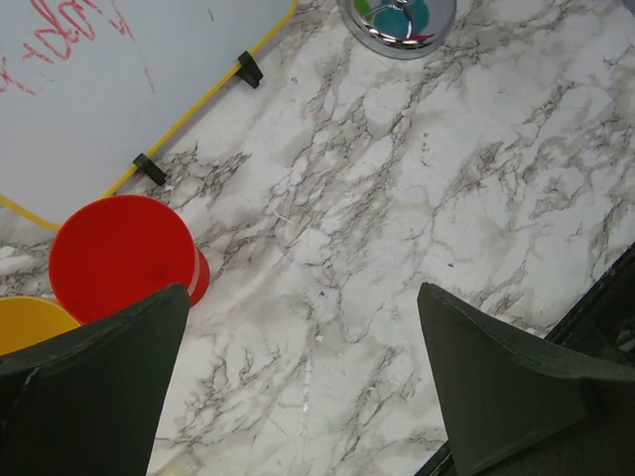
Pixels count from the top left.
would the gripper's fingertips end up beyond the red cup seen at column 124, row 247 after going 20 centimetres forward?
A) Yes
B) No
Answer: A) Yes
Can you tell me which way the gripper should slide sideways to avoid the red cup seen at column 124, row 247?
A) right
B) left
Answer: A) right
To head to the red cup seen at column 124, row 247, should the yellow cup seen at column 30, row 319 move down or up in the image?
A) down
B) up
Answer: B) up
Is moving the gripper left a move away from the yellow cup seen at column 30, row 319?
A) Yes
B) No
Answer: B) No
